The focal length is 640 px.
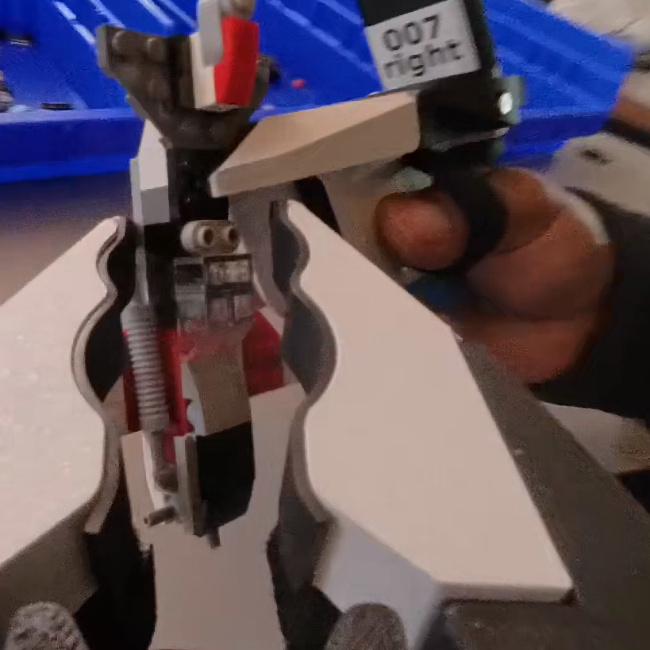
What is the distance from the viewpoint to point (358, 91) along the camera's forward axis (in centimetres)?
54.8

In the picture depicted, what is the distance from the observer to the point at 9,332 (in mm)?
89

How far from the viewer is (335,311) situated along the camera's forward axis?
0.10 meters

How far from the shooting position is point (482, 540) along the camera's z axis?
7.3cm

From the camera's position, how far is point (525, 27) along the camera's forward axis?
26.47 inches

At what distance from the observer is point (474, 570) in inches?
2.77

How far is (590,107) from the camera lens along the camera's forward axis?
0.61m

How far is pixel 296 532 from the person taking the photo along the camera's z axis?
0.254 ft

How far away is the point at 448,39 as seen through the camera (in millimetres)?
256
